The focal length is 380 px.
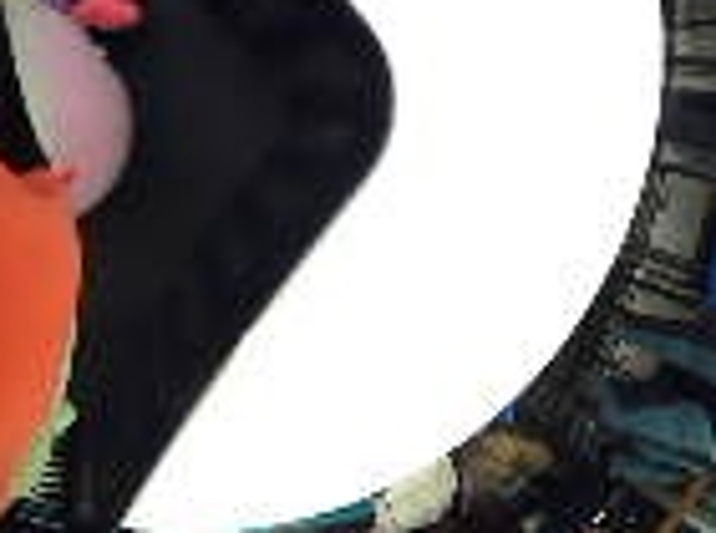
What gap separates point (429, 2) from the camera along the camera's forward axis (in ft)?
0.856

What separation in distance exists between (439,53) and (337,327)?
0.256 metres

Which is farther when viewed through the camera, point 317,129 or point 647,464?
point 647,464

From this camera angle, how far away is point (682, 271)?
176.6 cm

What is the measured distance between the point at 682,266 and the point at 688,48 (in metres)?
1.571

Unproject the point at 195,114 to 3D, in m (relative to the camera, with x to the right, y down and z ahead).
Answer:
(-0.109, -0.096, 0.228)

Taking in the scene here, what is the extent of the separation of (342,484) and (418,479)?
967mm

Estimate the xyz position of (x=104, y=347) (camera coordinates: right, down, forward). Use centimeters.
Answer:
(-18.9, 6.4, 25.7)

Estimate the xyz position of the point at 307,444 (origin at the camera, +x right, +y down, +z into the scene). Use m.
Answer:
(-0.055, 0.185, 0.383)

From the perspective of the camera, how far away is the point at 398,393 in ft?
1.343

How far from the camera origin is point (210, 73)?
22.2 cm

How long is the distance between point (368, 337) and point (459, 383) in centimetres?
16.1

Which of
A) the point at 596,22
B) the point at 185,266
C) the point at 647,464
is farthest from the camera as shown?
the point at 647,464

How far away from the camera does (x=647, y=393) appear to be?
1.205m

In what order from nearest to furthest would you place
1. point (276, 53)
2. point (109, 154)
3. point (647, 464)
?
point (109, 154) → point (276, 53) → point (647, 464)

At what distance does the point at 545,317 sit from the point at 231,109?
18.13 inches

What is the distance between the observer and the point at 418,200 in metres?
0.331

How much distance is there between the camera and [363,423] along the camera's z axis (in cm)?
40.5

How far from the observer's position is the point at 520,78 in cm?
32.6

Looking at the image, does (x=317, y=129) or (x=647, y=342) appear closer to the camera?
(x=317, y=129)

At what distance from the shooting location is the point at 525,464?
3.979 ft

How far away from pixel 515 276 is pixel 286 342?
0.268 meters

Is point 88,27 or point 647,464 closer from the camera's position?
point 88,27
